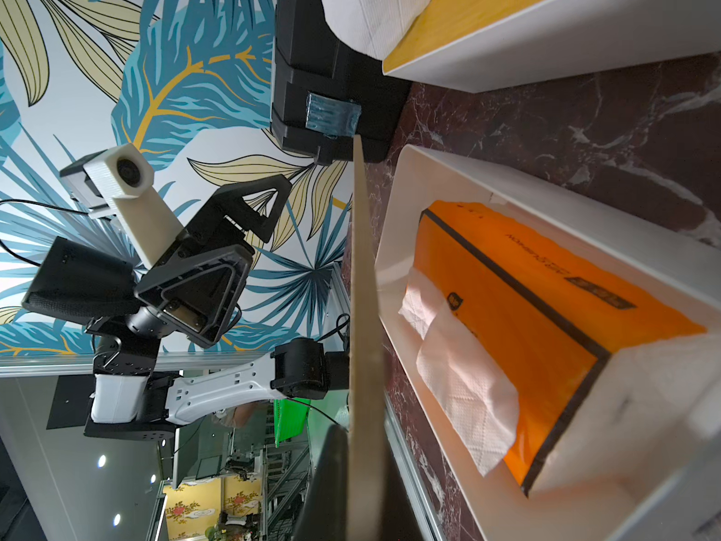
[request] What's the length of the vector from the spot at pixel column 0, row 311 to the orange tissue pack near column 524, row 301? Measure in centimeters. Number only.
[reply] 98.4
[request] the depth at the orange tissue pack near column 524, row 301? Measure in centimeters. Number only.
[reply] 14.2
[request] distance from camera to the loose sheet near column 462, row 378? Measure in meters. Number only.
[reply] 0.169
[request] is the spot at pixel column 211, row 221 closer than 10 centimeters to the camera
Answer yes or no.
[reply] No.
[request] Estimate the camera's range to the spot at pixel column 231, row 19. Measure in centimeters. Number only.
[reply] 53.6
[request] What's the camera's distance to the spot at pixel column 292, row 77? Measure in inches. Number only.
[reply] 15.2
